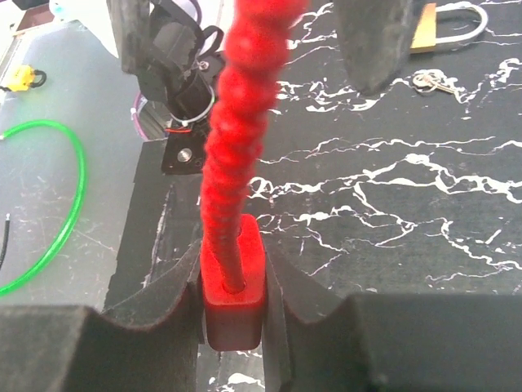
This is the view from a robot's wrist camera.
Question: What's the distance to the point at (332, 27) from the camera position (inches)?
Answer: 18.6

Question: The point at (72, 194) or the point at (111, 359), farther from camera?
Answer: point at (72, 194)

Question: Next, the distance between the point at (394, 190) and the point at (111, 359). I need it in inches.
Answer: 13.7

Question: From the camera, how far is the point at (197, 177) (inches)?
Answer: 17.3

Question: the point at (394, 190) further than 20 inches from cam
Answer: no

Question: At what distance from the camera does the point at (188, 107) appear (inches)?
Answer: 17.4

